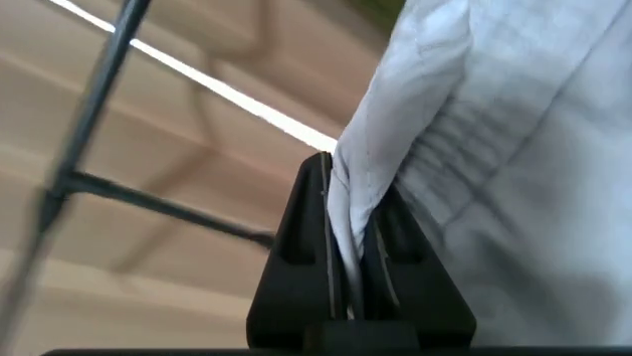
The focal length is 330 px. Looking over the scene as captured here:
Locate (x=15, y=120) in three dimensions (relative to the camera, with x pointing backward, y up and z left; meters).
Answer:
(-0.427, 0.077, 0.401)

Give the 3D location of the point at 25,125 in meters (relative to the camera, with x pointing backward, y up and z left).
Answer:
(-0.432, 0.071, 0.392)

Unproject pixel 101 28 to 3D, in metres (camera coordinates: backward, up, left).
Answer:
(-0.421, 0.196, 0.280)

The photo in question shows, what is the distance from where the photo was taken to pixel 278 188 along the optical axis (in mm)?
629

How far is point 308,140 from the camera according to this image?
607mm

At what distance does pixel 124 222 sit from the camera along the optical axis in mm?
537

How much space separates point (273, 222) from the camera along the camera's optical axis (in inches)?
26.21

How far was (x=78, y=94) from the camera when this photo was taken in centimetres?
43.5

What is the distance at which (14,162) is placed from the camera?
439mm

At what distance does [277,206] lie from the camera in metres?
0.650

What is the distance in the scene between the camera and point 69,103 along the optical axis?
1.438 ft

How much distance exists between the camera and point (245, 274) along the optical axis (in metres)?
0.669
